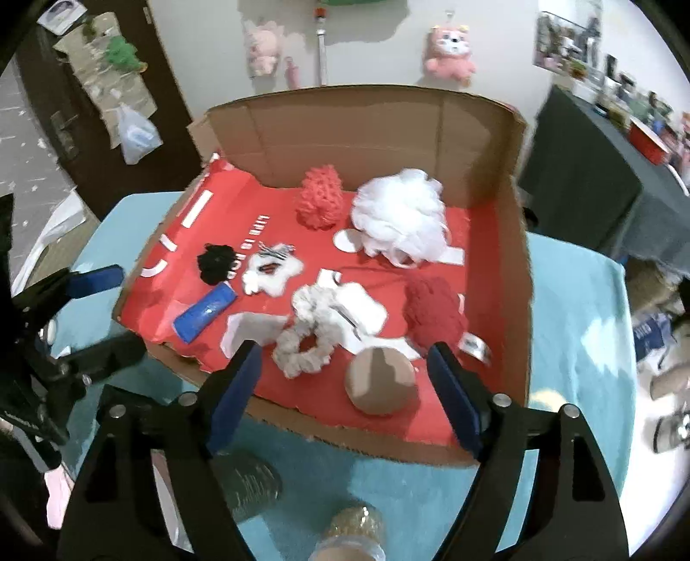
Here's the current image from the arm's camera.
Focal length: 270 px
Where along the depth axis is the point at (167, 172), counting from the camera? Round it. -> Roughly 1.19 m.
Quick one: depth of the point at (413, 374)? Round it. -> Around 0.19 m.
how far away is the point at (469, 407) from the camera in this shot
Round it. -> It's roughly 0.07 m from the lens.
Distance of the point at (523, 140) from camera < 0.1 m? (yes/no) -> No
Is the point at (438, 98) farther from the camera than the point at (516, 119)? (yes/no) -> Yes
